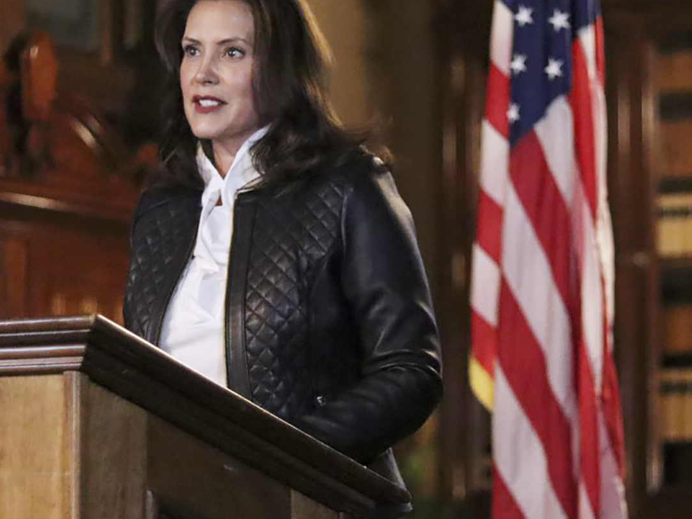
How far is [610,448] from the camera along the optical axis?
25.2 ft

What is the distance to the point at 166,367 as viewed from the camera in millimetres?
2699

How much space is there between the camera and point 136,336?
2.59 meters

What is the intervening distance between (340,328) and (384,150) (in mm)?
370

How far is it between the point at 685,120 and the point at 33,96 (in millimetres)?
3076

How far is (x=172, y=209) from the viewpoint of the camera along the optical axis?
4273 millimetres

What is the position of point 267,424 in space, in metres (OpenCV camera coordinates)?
(-0.07, 0.14, 2.95)

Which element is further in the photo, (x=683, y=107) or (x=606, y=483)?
(x=683, y=107)

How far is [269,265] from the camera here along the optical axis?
394 centimetres

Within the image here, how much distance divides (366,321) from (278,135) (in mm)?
324

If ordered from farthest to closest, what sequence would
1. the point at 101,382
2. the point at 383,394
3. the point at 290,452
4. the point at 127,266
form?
1. the point at 127,266
2. the point at 383,394
3. the point at 290,452
4. the point at 101,382

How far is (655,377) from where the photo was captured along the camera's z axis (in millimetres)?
11032

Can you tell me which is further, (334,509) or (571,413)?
(571,413)

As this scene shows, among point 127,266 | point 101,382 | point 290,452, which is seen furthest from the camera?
point 127,266

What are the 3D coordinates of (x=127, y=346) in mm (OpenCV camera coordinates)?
(-167, 67, 2592)

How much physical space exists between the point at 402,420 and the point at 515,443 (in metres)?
4.01

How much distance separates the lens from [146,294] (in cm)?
410

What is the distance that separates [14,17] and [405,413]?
5.82m

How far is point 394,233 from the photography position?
13.1ft

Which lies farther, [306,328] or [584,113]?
[584,113]

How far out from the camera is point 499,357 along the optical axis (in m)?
7.79

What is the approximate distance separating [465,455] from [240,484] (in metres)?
8.61

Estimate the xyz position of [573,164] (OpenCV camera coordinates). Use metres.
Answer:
(0.54, -0.22, 7.93)
